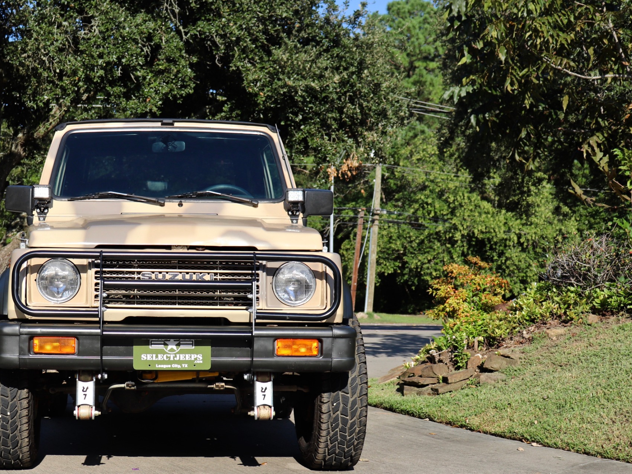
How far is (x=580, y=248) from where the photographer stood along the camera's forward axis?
9341 millimetres

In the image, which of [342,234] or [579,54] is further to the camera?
[342,234]

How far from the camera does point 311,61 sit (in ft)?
52.6

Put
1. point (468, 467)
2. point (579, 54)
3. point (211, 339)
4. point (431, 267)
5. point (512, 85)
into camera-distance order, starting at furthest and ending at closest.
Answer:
point (431, 267)
point (579, 54)
point (512, 85)
point (468, 467)
point (211, 339)

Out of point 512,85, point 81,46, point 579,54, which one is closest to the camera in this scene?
point 512,85

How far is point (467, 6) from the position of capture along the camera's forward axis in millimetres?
9258

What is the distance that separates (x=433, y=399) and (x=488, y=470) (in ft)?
8.36

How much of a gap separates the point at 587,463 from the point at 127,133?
13.6ft

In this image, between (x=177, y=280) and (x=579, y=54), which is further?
(x=579, y=54)

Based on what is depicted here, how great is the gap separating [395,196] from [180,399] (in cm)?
3880

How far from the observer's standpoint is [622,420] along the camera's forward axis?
618cm

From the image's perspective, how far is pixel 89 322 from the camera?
14.7 feet

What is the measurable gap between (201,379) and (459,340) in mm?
4468

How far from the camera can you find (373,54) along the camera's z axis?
690 inches

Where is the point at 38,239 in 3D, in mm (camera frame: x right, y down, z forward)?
(-1610, 16, 4565)

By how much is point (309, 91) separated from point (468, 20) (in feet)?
21.9

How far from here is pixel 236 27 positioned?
15053 mm

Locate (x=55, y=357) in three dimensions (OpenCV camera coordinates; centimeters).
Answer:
(-144, 66, 434)

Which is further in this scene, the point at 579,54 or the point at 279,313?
the point at 579,54

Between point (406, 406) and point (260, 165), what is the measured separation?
3309 millimetres

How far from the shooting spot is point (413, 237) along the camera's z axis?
143 ft

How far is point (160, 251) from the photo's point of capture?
4.47 m

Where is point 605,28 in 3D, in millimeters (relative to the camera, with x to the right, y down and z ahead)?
(3583, -2574, 9624)
